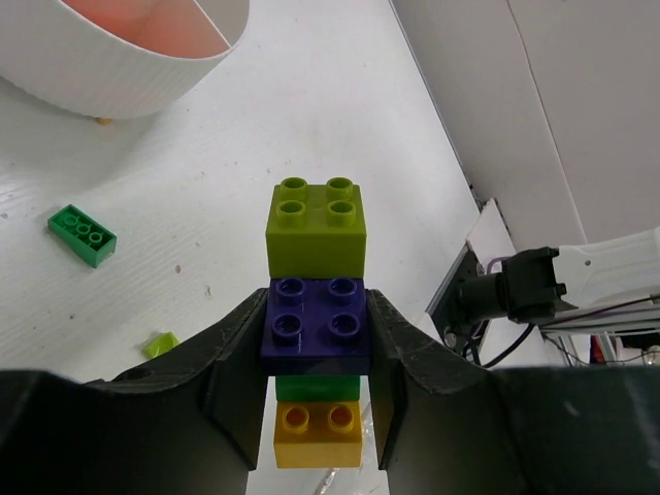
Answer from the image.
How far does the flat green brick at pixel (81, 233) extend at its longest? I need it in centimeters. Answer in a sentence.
The actual length of the flat green brick at pixel (81, 233) is close to 3.5 cm.

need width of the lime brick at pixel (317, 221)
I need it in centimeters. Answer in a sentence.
A grasp on the lime brick at pixel (317, 221) requires a jaw opening of about 3.2 cm.

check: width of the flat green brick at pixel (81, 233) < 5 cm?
Yep

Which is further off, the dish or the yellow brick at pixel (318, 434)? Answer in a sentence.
Of the dish and the yellow brick at pixel (318, 434), the more remote from the camera is the dish.

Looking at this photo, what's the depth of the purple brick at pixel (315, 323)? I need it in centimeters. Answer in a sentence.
The depth at the purple brick at pixel (315, 323) is 12.0 cm.

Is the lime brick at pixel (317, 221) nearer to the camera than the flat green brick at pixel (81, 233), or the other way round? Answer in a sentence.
The nearer to the camera, of the flat green brick at pixel (81, 233) and the lime brick at pixel (317, 221), is the lime brick.

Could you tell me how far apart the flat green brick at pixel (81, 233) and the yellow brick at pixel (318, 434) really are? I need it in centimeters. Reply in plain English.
Straight-line distance, the flat green brick at pixel (81, 233) to the yellow brick at pixel (318, 434): 17.5 cm.

